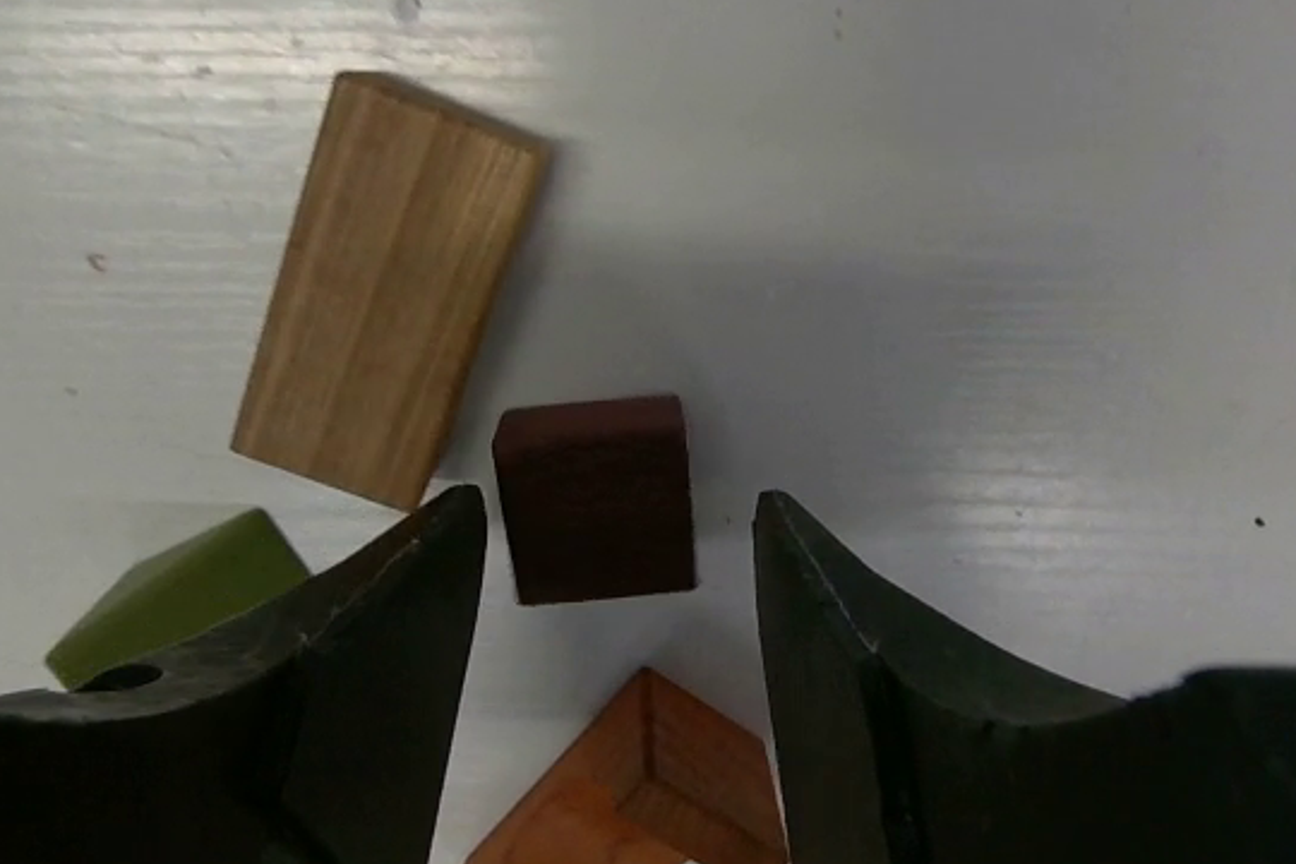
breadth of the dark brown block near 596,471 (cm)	2.8
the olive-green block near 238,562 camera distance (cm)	15.8
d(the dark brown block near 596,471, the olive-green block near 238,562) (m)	0.067
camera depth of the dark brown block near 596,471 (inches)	5.4
